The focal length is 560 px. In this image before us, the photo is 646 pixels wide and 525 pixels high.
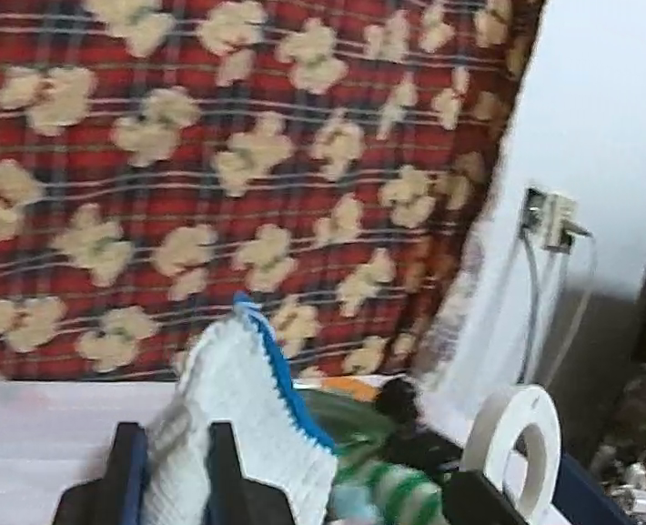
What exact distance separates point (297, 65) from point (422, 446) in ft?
1.166

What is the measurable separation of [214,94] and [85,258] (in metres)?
0.185

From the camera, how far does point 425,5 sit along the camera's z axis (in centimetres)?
59.3

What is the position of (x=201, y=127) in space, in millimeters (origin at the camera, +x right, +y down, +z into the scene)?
(-104, -120, 476)

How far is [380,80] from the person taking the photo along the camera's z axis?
585 millimetres

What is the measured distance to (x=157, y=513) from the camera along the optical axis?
88 mm

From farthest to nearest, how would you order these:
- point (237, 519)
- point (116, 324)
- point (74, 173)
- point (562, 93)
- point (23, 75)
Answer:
point (562, 93), point (116, 324), point (74, 173), point (23, 75), point (237, 519)

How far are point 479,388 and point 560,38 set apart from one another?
1.946 feet

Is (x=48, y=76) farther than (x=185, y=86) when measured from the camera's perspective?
No

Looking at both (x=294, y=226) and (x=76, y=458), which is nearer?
(x=76, y=458)

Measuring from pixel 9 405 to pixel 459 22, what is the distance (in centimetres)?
65.7

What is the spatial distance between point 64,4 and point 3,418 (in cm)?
34.5

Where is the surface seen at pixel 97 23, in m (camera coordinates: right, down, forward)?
(-0.169, -0.197, 0.392)

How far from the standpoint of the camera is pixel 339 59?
0.532 metres

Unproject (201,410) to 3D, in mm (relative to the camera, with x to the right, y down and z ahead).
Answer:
(-27, 33, 120)

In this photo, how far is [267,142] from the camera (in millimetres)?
518

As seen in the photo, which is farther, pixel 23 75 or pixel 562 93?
pixel 562 93

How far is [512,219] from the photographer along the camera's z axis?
0.843 meters

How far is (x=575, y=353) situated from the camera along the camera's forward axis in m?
1.069

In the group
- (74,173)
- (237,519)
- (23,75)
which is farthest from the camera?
(74,173)

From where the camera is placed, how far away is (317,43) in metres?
0.516

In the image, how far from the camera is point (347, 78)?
0.546 metres

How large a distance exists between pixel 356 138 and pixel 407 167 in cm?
9.7
